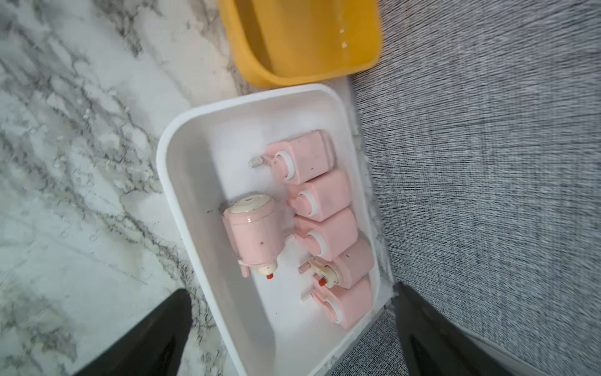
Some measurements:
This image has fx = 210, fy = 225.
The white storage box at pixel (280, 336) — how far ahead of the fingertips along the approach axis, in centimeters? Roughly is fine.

approximately 14 cm

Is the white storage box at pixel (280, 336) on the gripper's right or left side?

left

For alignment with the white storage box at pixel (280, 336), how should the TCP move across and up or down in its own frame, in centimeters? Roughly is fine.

left: 2 cm; down: 28 cm

